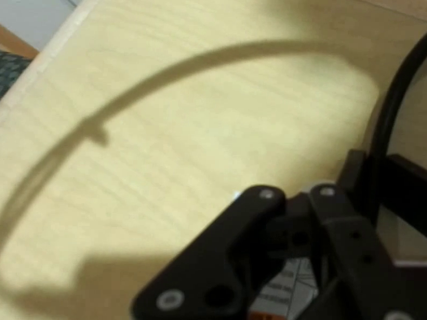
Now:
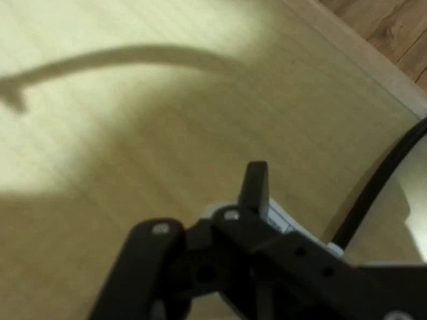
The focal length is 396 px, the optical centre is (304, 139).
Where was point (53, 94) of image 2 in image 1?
[191, 183]
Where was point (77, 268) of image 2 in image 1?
out of view
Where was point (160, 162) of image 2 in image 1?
hidden
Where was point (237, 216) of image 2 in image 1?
on the gripper
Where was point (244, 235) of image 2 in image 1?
on the gripper
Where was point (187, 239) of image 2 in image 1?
on the gripper
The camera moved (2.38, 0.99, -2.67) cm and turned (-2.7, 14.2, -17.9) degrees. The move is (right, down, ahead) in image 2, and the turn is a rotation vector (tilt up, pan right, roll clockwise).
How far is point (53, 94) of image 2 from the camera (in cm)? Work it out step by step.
Match in image 1: (191, 183)
Lens distortion: small
With the camera's turn undone = (191, 183) rotated by (2.7, -14.2, 17.9) degrees = (70, 111)
Disparity in x = 70 - 53 = 17 px
Pixels from centre = 70 - 304 = -234 px
Depth = (focal length * move right - pixels from centre * move ahead) / disparity = (396 * 2.38 - (-234) * (-2.67)) / 17 = (942.48 - 624.78) / 17 = 317.7 / 17 = 18.7 cm
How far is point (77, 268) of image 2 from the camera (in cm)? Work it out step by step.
Match in image 1: out of view, so can't triangulate
Depth by eye ~ 17.1 cm
